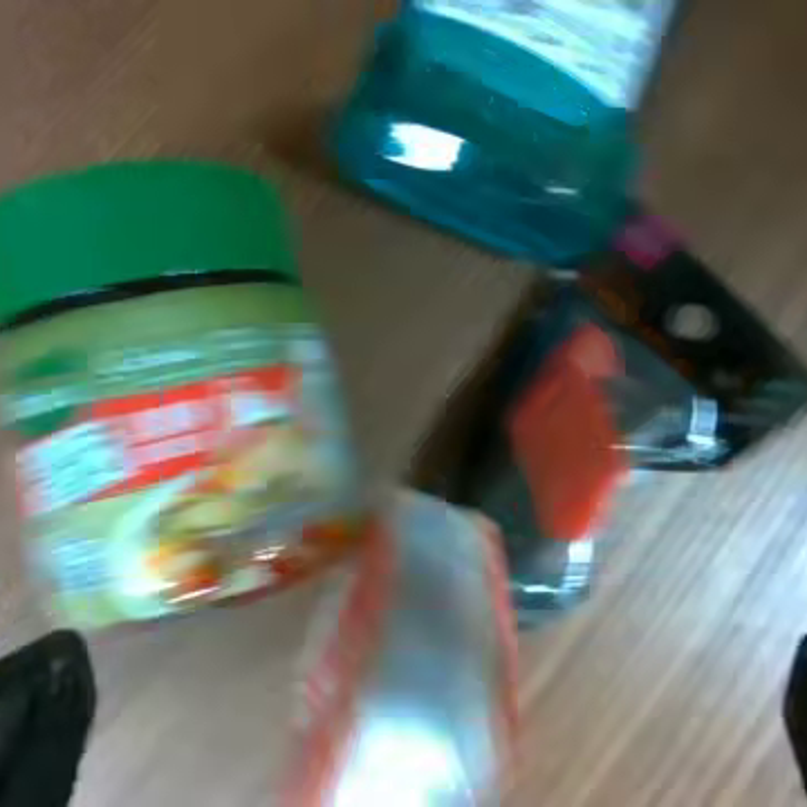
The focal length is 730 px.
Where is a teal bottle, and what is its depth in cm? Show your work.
Pixel: (483, 133)
Opposite edges: (360, 78), (634, 137)
Apparent span = √((634 − 360)² + (137 − 78)²) = 280 px
Real span ≈ 6.9 cm
Distance = focal length × real span / apparent span = 730 × 6.9 / 280 = 18.0 cm
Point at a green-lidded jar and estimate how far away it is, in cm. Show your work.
Pixel: (169, 402)
Opposite edges: (117, 164), (211, 602)
Apparent span = √((211 − 117)² + (602 − 164)²) = 448 px
Real span ≈ 8.1 cm
Distance = focal length × real span / apparent span = 730 × 8.1 / 448 = 13.2 cm
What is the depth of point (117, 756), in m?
0.181
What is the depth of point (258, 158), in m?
0.196
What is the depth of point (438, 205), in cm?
18.6
